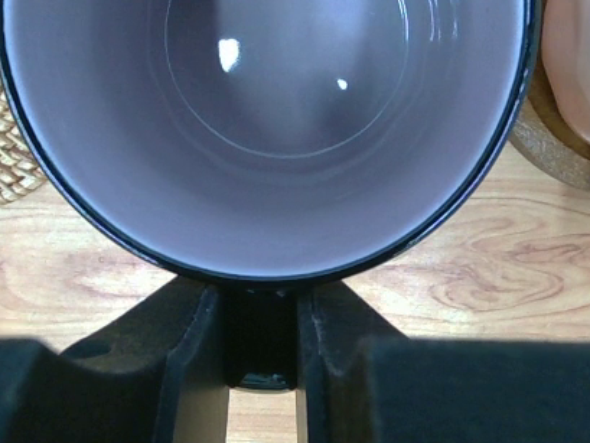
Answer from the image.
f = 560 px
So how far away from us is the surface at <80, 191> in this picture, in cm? Approximately 9.3cm.
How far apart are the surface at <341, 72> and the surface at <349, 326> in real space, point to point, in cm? Approximately 6.1cm.
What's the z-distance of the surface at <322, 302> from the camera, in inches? Approximately 3.8in.
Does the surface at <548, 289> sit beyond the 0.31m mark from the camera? No.
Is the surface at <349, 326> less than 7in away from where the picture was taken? Yes.
